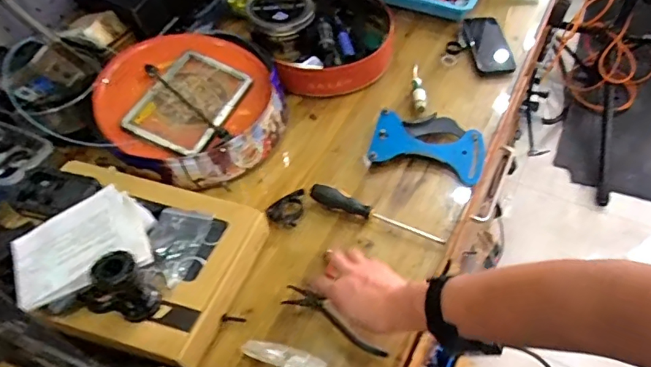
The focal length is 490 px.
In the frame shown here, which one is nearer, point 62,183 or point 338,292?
point 338,292

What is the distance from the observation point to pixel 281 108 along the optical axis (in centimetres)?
85.7

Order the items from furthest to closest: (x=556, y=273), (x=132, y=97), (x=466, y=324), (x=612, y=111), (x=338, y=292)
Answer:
(x=612, y=111)
(x=132, y=97)
(x=338, y=292)
(x=466, y=324)
(x=556, y=273)

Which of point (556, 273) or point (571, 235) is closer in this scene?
point (556, 273)

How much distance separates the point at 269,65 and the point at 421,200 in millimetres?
368

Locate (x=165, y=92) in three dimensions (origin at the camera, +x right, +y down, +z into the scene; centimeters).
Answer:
(-25.2, -14.7, 84.9)

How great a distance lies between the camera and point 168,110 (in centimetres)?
83.9

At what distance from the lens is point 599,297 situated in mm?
368

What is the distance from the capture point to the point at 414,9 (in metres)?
1.067

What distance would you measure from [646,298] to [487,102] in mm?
597

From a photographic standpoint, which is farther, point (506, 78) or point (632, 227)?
point (632, 227)

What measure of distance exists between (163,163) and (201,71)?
0.634 ft

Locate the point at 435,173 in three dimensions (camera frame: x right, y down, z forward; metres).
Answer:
(0.185, -0.017, 0.801)

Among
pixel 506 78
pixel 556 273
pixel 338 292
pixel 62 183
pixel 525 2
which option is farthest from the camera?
pixel 525 2

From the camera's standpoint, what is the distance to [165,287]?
0.664 metres

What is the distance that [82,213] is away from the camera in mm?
674

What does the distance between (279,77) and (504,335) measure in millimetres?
621

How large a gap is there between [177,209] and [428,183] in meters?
0.380

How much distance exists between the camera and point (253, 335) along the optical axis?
66.3 cm

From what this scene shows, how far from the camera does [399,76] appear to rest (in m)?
0.966

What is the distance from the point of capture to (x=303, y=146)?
0.920 m

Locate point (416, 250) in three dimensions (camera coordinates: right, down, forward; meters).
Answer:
(0.139, 0.101, 0.731)

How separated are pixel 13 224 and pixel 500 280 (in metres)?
0.653
